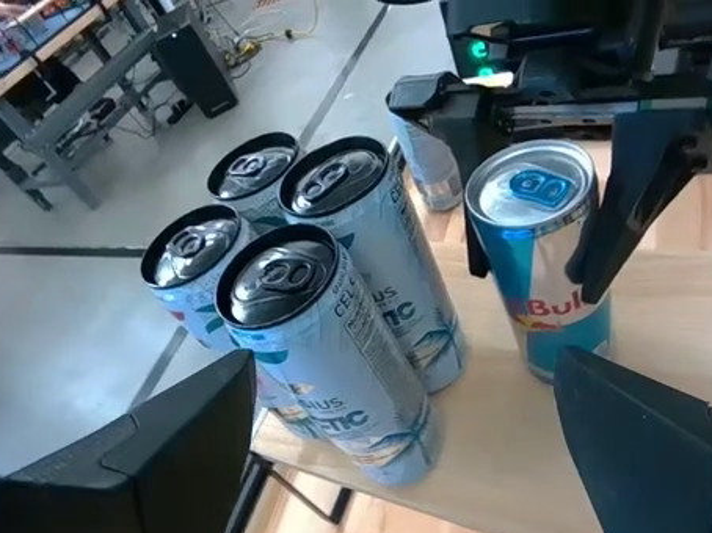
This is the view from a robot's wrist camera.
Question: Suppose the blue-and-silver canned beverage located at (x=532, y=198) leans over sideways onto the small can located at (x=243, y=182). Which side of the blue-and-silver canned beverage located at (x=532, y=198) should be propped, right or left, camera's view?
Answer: left

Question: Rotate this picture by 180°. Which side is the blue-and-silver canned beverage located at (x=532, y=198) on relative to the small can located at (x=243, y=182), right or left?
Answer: left

